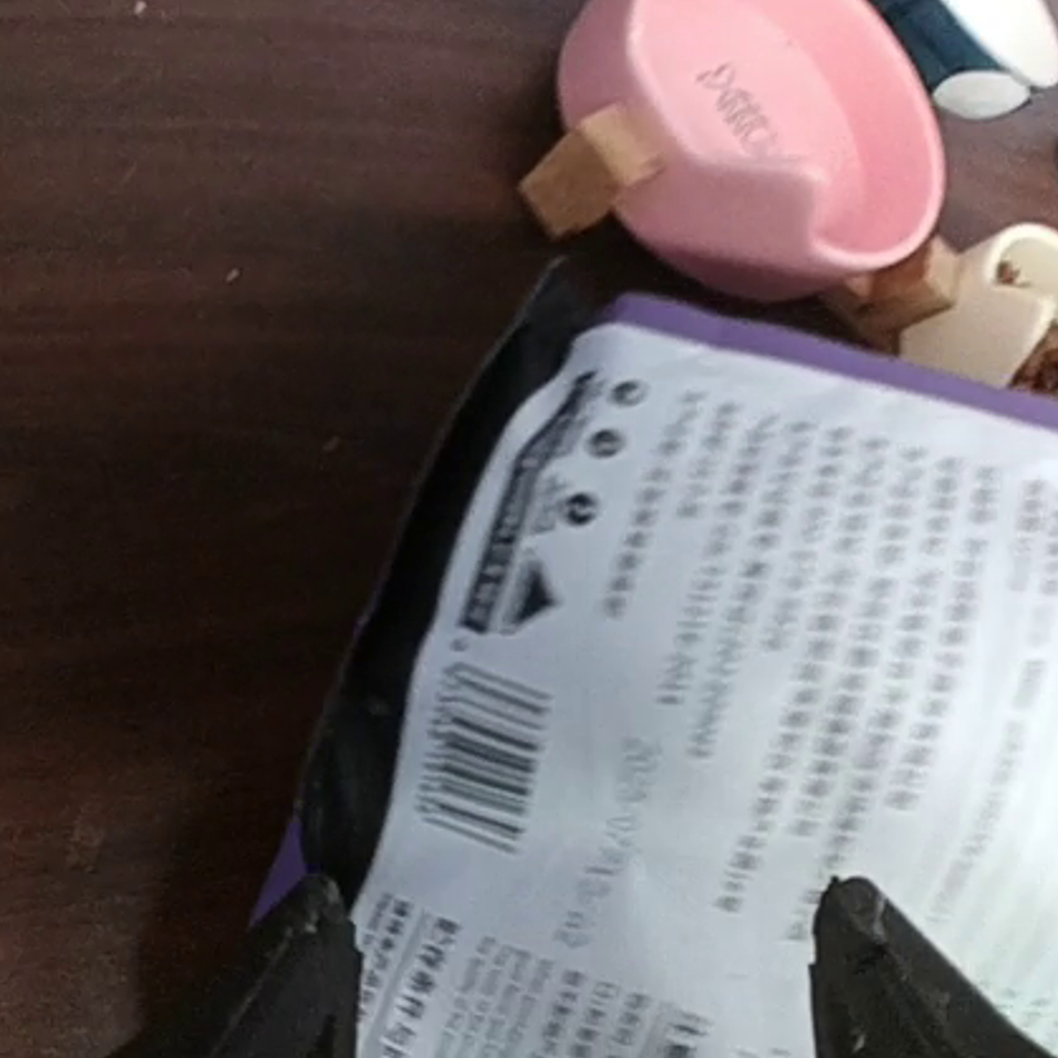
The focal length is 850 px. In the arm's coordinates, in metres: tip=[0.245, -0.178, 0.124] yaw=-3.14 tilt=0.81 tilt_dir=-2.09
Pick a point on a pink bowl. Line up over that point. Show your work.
Pink bowl: pixel (748, 61)
Where the gripper would land: (477, 872)
Offset right in the image ≈ 0.098 m
Offset up in the image ≈ 0.233 m
Image right, in the arm's axes = (cos(yaw), sin(yaw)) = (cos(-3.14), sin(-3.14)) = (-1.000, -0.002)
Image up, in the arm's axes = (-sin(yaw), cos(yaw)) = (0.002, -1.000)
Move = offset right × image right + offset up × image up = 0.098 × (-1.000, -0.002) + 0.233 × (0.002, -1.000) = (-0.098, -0.233) m
New position = tip + move = (0.245, -0.178) + (-0.098, -0.233) = (0.147, -0.411) m
Distance to move = √((-0.098)² + (-0.233)²) = 0.253 m
Lined up to begin with (within 0.02 m)? 0.253 ≥ 0.02, so no
